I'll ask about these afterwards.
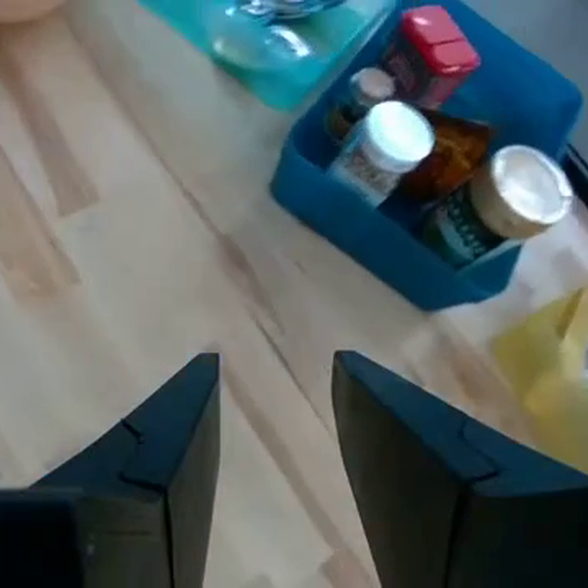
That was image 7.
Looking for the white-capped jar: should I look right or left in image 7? Right.
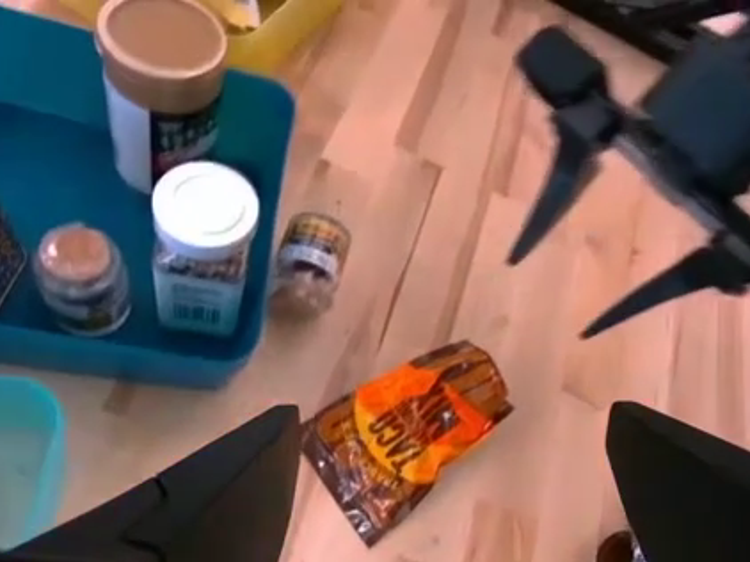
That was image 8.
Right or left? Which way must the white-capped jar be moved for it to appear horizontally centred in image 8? Right.
